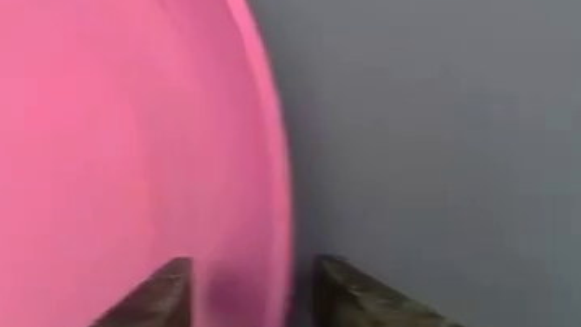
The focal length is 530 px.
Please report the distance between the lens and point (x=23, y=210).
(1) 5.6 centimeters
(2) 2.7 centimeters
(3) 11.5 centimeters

3

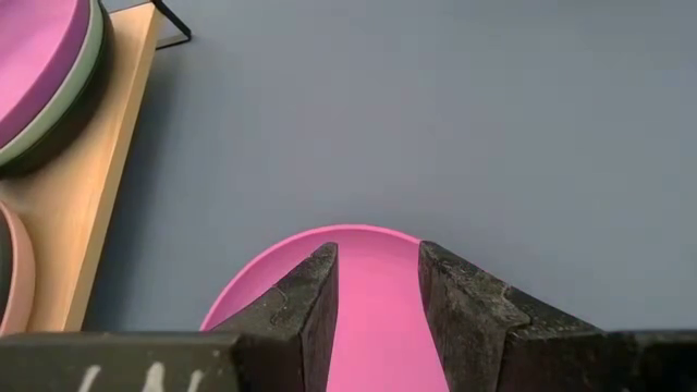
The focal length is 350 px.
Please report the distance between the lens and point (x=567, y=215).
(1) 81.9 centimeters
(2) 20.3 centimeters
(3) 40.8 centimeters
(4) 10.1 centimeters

2

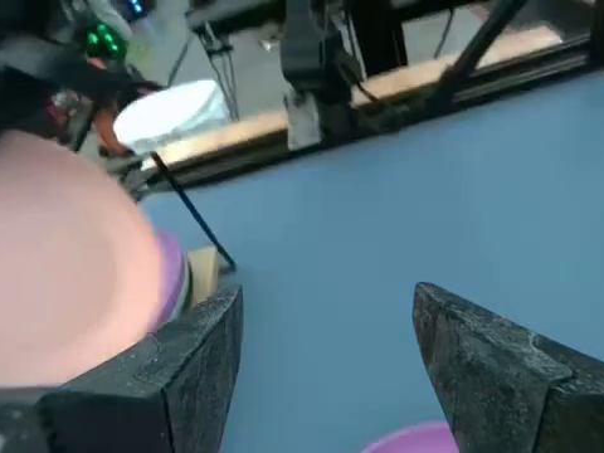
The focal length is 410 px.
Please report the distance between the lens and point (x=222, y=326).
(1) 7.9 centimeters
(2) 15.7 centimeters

1

